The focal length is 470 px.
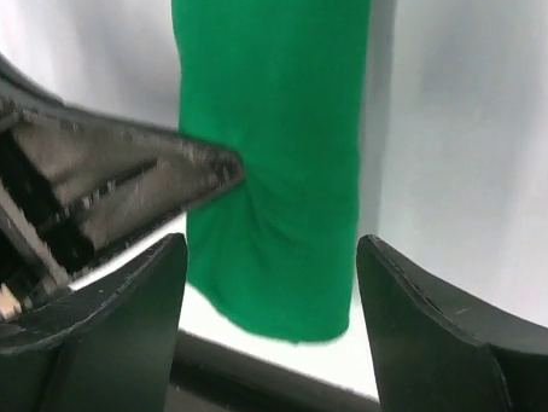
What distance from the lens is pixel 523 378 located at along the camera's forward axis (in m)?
0.051

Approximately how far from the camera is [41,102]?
0.595 feet

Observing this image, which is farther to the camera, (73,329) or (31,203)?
(31,203)

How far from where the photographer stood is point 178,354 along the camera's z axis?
0.978 ft

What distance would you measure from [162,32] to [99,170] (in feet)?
0.287

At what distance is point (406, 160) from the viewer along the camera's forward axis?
0.603ft

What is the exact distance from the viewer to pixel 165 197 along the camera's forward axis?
0.191 meters

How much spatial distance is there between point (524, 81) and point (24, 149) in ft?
0.594

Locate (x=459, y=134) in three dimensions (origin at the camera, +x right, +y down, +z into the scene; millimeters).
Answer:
(67, -26, 170)

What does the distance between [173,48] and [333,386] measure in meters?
0.184

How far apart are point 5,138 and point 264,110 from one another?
3.88 inches

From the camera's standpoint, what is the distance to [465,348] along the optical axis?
0.219 ft

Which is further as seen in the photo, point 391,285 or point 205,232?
point 205,232

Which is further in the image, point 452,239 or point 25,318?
point 452,239

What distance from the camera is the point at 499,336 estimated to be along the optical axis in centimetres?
7.2

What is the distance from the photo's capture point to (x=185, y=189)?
192 mm

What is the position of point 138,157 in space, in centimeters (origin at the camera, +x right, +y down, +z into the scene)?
(-5.4, -1.9, 18.6)

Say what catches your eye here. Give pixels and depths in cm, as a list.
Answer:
- green t-shirt (275,80): 17.9 cm
